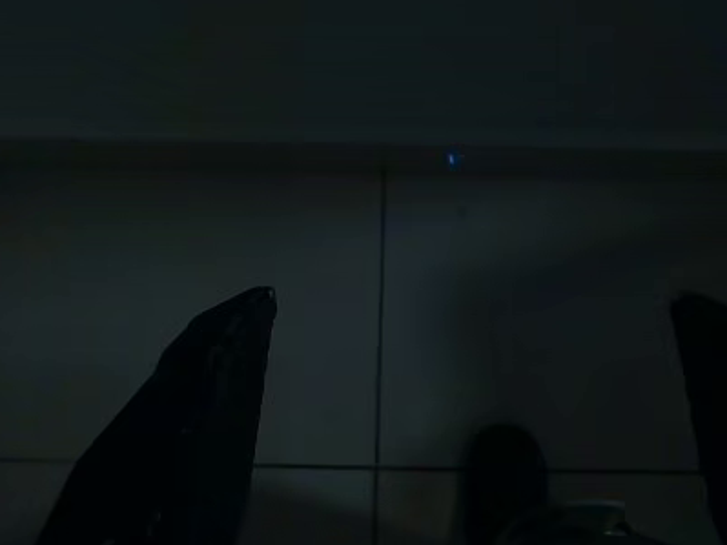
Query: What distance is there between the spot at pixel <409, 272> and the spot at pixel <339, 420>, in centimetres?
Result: 13.0 cm
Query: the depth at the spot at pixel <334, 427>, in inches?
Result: 23.6 in
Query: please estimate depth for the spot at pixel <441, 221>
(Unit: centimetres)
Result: 61.2 cm
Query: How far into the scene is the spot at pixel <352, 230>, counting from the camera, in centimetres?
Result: 61.6 cm
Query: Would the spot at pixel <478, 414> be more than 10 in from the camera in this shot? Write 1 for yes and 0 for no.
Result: 1
